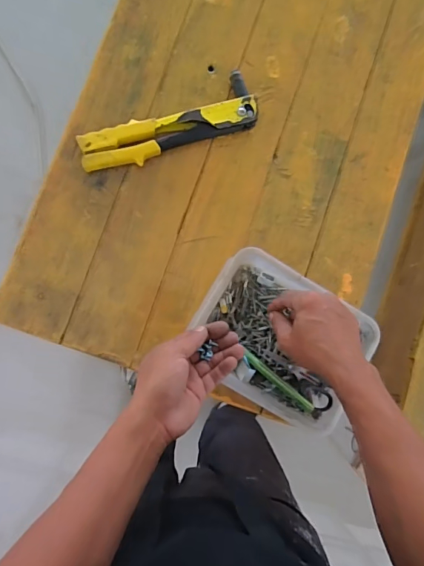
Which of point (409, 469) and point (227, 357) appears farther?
point (227, 357)

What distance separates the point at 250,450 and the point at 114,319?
1.357 ft

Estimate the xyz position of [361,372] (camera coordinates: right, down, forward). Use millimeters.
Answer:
(158, 94, 438)

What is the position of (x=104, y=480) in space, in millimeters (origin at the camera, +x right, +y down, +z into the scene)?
(-95, 174, 368)

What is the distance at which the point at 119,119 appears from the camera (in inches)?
22.29

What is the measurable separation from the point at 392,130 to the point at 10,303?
1.943 feet

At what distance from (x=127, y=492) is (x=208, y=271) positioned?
0.299m

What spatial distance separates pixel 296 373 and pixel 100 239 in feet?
1.036

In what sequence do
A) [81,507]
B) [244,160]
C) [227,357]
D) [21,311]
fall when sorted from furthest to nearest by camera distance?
1. [244,160]
2. [21,311]
3. [227,357]
4. [81,507]

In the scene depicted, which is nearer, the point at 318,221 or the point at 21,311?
the point at 21,311

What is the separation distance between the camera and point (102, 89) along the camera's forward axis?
0.567 meters

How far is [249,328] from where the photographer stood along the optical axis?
0.564 m

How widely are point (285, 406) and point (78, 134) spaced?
451 mm

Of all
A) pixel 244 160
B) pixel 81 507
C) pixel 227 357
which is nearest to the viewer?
pixel 81 507

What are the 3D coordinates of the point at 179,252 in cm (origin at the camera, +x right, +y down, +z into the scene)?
(-4.6, -4.2, 57.2)

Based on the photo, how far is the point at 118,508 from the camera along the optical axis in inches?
14.39

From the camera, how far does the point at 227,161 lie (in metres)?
0.587

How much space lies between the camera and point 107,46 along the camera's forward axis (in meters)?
0.569

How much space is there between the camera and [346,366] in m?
0.438

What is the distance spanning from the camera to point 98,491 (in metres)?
0.362

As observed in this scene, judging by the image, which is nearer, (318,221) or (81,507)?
(81,507)

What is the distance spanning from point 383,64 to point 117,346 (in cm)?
57.5

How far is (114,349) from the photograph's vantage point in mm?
553
